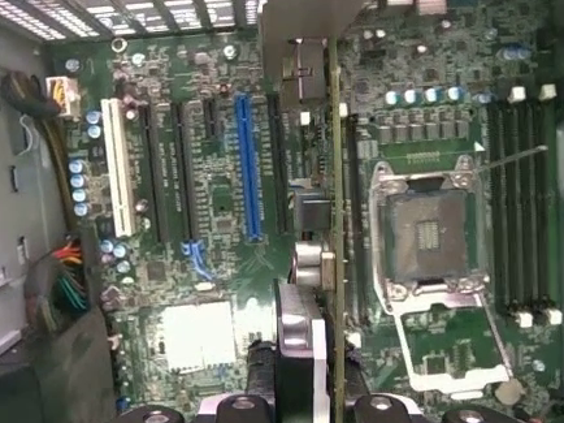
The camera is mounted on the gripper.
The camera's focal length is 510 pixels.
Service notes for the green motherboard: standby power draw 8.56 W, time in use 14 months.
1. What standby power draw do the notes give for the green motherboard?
8.56 W
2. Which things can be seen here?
A green motherboard, an open CPU socket, black memory slots, a blue slot, a white slot, colored wires, a metal case and part of a gripper.
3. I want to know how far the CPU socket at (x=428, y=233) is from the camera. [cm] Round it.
34 cm
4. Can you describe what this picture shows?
It is a view from above into an open computer case, showing a green circuit board with slots and an open metal-framed socket, with part of a gripper in front.
